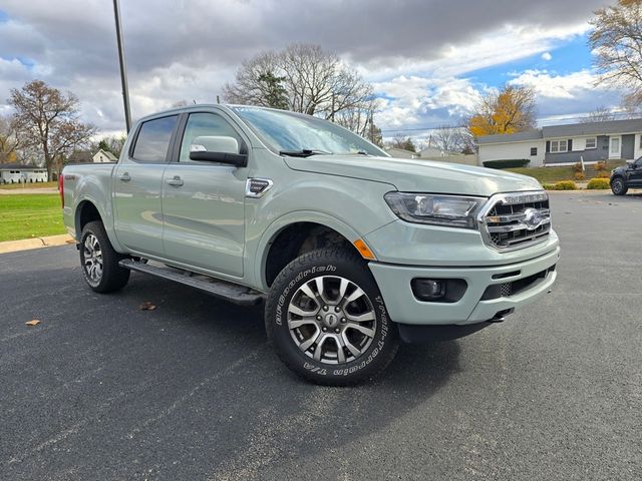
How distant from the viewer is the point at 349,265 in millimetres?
2826

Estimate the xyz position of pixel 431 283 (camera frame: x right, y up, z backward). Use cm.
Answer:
(62, -24, -259)

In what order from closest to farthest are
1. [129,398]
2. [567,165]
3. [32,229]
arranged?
[129,398]
[32,229]
[567,165]

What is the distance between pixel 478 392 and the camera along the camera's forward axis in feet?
9.39

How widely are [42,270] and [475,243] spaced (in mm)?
6439

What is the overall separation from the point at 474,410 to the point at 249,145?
91.2 inches

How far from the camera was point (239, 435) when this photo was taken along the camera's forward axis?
2.46m

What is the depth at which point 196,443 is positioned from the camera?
2.39 m

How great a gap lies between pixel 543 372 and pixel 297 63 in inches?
1862

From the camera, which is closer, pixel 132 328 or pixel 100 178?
pixel 132 328

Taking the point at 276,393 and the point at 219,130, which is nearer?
the point at 276,393

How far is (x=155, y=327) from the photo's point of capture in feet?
13.7

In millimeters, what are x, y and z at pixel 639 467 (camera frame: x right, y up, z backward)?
(1459, -1041, -2123)

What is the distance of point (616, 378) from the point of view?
3.00m

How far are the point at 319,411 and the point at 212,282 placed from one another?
1647mm

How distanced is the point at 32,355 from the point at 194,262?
4.56 feet

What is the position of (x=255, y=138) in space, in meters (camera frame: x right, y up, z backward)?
(-0.49, 0.75, -3.43)

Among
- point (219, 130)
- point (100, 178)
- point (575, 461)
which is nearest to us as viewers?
point (575, 461)

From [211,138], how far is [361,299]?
1.56m

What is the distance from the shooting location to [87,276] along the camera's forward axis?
17.8ft

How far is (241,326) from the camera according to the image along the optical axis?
419 centimetres

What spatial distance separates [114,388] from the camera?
2998 mm

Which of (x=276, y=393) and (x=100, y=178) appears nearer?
(x=276, y=393)
